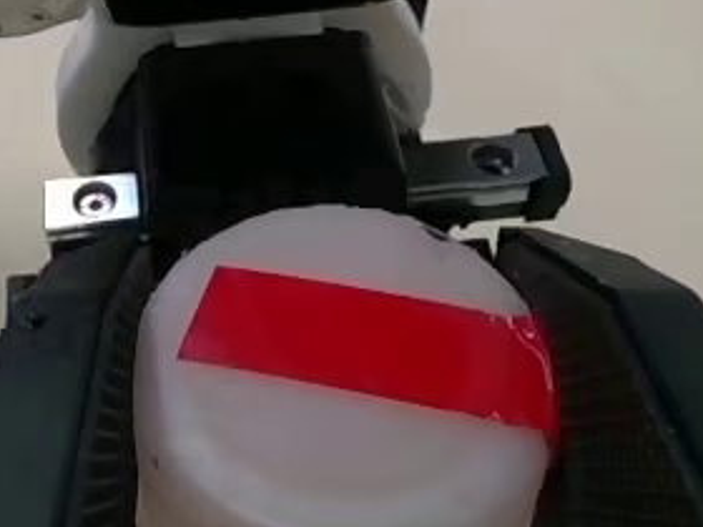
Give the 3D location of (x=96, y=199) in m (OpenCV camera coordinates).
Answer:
(-0.035, -0.009, 0.132)

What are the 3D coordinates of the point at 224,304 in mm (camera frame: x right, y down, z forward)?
(-11, 4, 88)

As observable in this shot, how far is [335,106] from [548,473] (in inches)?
2.31

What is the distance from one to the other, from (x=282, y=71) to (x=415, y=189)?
0.02 m

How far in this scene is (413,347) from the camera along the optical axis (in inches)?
3.38

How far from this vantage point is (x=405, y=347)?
86 millimetres

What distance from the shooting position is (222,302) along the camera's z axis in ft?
0.29

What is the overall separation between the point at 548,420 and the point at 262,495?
0.080ft

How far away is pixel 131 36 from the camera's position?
0.439 feet

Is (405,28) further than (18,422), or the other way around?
(405,28)

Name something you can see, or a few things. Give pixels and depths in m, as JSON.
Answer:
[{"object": "white cap", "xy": [340, 420], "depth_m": 0.082}]

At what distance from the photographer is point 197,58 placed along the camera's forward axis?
13.2 centimetres

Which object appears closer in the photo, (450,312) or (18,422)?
(18,422)

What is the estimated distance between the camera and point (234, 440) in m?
0.08

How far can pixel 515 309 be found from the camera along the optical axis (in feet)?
0.29

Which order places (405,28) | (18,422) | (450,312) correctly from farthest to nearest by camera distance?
1. (405,28)
2. (450,312)
3. (18,422)

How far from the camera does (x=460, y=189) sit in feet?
0.44
